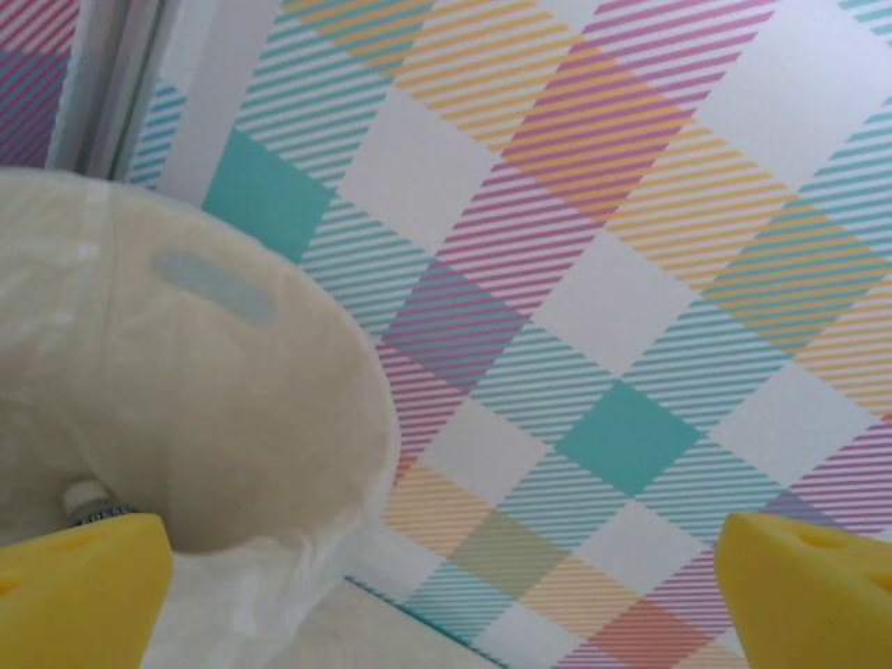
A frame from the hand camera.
distance camera the bin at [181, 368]
(Unit: cm) Format: JSON
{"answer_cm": 40.1}

With respect to the gripper, is the bin located on the left or on the right? Format: JSON
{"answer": "left"}

